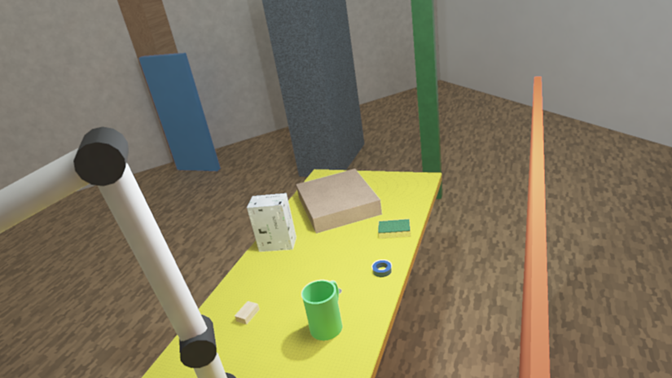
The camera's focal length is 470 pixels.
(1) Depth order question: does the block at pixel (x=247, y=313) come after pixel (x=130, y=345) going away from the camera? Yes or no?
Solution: no
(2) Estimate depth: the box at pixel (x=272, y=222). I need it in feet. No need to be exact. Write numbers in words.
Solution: five feet
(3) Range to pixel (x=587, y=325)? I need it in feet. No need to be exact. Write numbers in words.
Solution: six feet
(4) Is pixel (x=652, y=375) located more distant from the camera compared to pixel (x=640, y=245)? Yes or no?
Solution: no
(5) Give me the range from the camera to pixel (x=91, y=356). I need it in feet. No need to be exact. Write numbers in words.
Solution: seven feet
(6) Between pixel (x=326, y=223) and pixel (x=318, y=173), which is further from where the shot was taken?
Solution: pixel (x=318, y=173)
